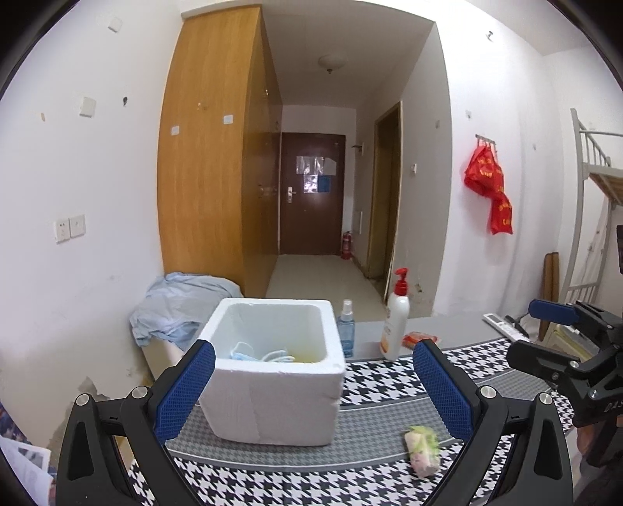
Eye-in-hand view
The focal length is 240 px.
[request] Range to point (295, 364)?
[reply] 0.241 m or so.
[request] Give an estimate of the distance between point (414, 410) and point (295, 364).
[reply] Around 0.261 m, point to point.
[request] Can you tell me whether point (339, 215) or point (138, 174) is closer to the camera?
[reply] Point (138, 174) is the nearer one.
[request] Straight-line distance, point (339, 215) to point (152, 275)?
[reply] Just about 3.129 m.
